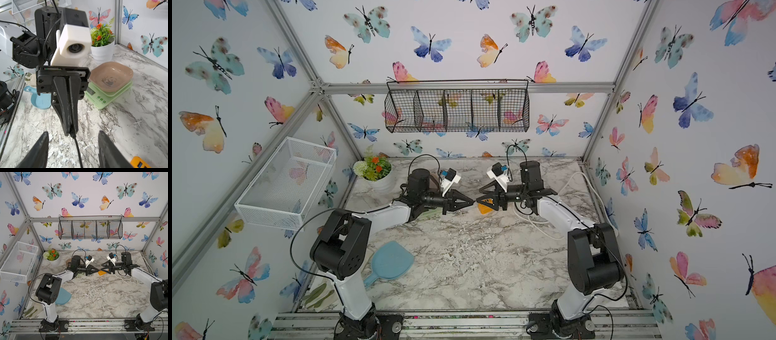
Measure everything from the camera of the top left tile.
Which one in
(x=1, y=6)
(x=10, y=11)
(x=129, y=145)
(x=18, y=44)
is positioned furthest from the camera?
(x=10, y=11)

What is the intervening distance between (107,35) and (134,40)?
9.49 inches

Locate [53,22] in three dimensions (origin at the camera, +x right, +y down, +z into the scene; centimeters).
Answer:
(-5.3, -9.9, 15.6)

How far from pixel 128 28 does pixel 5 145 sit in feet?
2.749

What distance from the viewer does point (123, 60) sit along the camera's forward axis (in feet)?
1.813

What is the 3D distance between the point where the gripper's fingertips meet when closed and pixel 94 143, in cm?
22.9

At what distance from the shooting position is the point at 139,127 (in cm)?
30.3

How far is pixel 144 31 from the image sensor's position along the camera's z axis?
20.79 inches

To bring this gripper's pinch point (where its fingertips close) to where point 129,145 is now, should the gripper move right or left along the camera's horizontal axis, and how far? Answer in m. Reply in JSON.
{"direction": "right", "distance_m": 0.134}

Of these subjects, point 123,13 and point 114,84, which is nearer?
point 114,84

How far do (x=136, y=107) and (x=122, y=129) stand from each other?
0.302ft

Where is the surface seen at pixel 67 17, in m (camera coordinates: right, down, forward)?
(-0.017, -0.061, 0.090)

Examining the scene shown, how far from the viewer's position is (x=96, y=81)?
0.413 meters

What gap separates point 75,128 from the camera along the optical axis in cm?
11.8

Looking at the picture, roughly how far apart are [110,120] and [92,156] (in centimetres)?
11.4

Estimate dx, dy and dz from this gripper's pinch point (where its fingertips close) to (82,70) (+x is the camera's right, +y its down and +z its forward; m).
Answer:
(0.009, -0.073, 0.076)

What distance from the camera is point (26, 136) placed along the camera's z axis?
33.1cm

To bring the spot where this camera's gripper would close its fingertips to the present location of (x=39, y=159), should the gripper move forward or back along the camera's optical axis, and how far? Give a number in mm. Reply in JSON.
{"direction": "back", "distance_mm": 26}

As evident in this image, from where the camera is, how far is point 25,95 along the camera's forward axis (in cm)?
50.2

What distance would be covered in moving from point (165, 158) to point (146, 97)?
0.172 metres

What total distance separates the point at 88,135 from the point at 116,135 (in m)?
0.085

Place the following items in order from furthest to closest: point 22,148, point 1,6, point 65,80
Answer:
point 1,6 → point 22,148 → point 65,80

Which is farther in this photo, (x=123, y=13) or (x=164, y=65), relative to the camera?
(x=123, y=13)

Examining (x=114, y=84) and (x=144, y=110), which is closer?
(x=144, y=110)

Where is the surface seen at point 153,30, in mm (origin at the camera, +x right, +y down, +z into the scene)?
(314, -229, 480)

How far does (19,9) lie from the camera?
0.444 meters

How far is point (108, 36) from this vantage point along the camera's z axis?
450 mm
